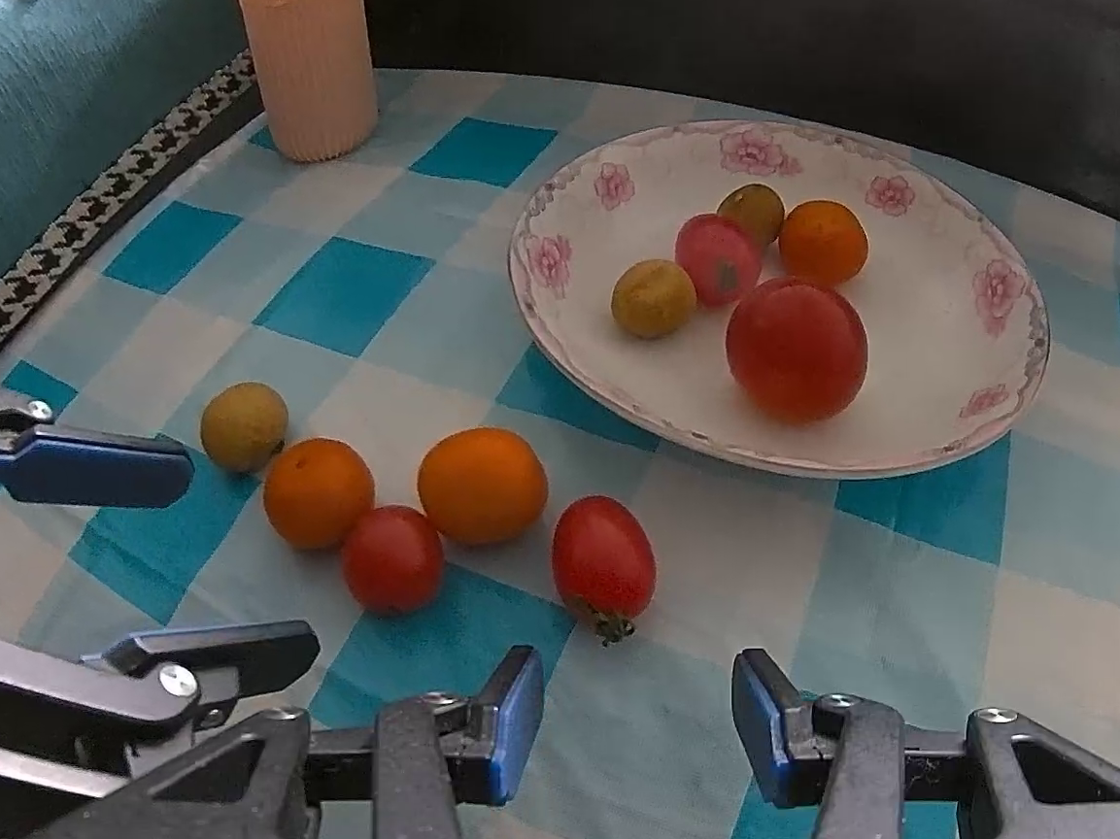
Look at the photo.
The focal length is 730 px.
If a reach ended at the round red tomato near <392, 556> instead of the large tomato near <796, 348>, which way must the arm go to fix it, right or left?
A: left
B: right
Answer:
B: right
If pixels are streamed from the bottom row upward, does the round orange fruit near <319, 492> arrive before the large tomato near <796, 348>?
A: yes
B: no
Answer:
A: yes
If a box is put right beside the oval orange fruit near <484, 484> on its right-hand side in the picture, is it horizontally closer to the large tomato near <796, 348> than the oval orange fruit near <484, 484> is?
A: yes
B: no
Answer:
A: yes
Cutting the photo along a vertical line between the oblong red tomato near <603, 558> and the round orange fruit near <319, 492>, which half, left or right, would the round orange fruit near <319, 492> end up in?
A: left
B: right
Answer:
A: left
